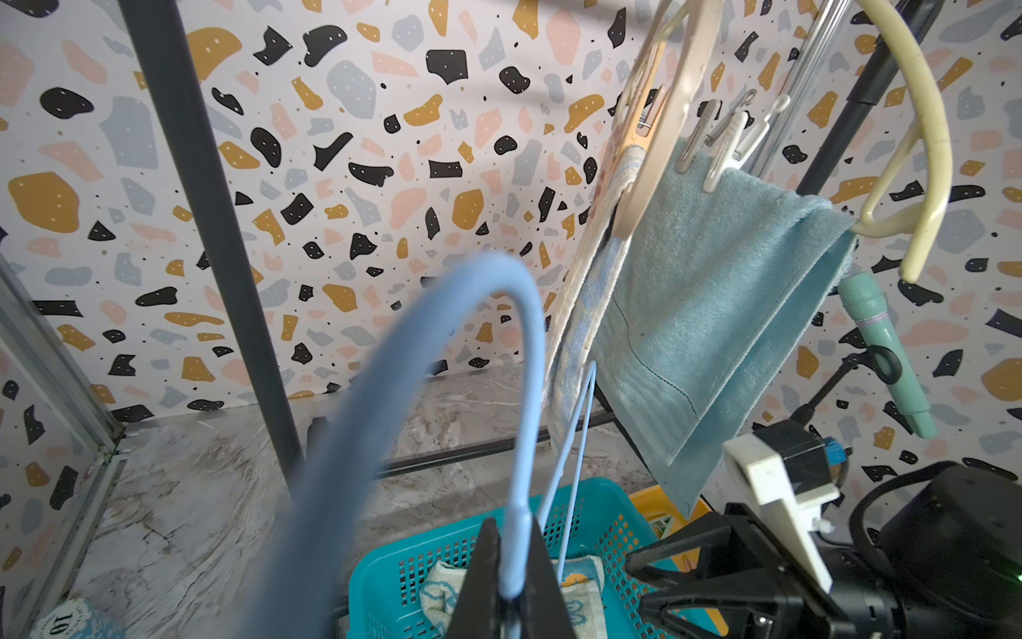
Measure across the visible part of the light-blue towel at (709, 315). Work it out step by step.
Physical span ≈ 29.4 cm
Endpoints: (642, 454), (772, 185)
Span in pixels = √((772 - 642)² + (454 - 185)²) = 299 px
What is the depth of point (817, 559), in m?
0.210
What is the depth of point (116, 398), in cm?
54.9
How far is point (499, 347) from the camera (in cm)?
79.5
